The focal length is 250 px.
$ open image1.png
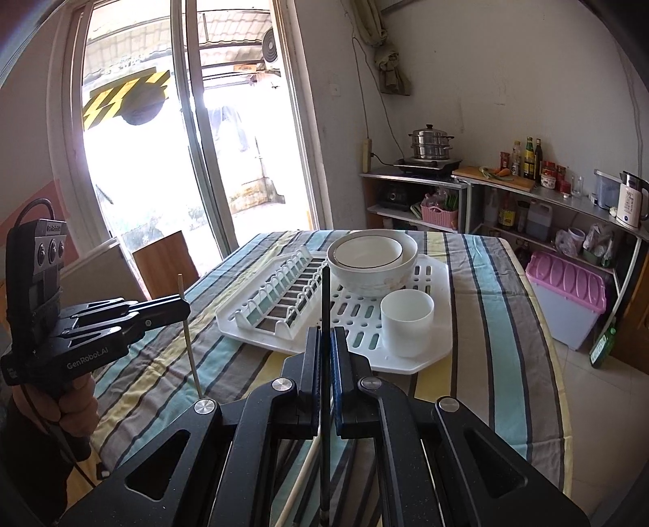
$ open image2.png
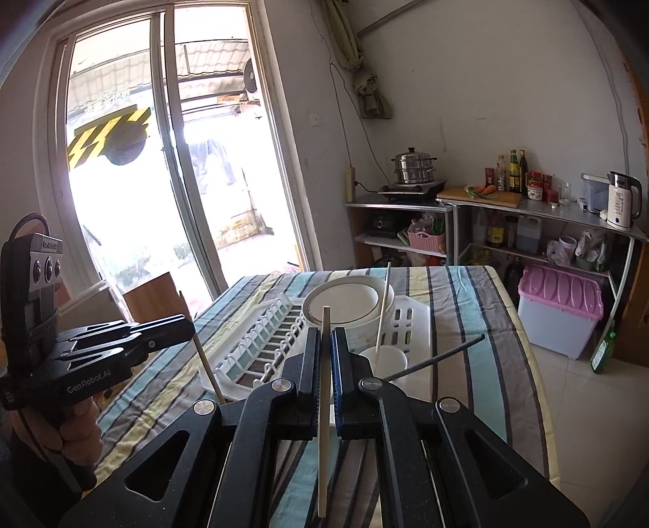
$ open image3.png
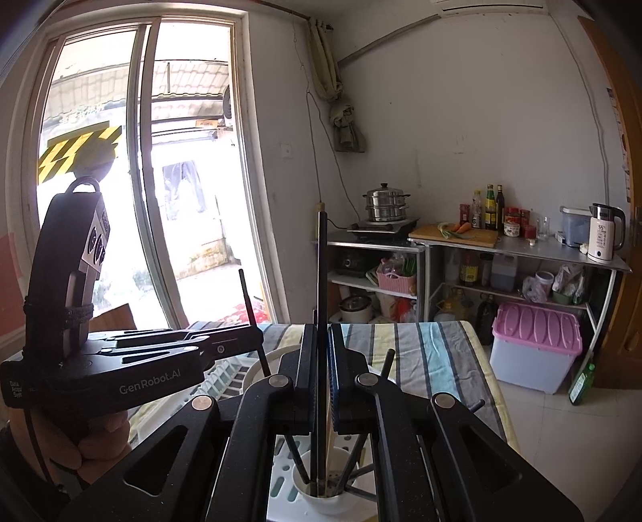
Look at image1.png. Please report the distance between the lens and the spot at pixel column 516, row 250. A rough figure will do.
Roughly 1.3 m.
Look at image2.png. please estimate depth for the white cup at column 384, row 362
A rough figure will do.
Roughly 0.3 m.
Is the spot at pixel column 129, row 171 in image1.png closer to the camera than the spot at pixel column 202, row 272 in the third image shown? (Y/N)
Y.
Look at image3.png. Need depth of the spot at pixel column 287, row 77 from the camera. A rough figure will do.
Roughly 1.2 m.
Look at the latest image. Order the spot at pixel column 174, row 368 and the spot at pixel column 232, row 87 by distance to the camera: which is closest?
The spot at pixel column 174, row 368.
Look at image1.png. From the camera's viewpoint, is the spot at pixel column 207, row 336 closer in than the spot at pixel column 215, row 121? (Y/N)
Y.
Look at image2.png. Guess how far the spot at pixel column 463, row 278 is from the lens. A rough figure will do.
Roughly 0.5 m.
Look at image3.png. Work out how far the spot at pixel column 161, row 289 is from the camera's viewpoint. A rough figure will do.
Roughly 1.1 m.
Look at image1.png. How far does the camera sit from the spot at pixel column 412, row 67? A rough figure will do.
Roughly 1.2 m.
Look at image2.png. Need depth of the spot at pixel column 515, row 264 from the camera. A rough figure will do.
Roughly 1.2 m.
